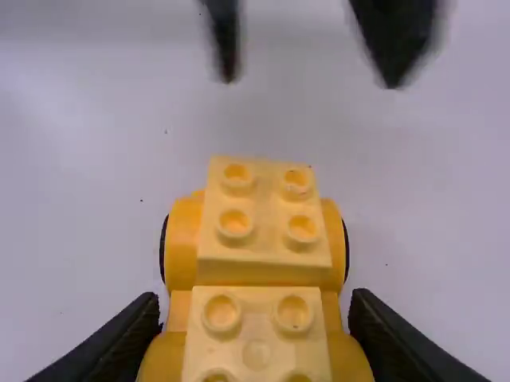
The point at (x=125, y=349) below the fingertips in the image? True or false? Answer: True.
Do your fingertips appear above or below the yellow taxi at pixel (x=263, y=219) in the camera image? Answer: Below.
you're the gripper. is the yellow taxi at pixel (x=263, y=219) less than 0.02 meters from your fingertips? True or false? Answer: False.
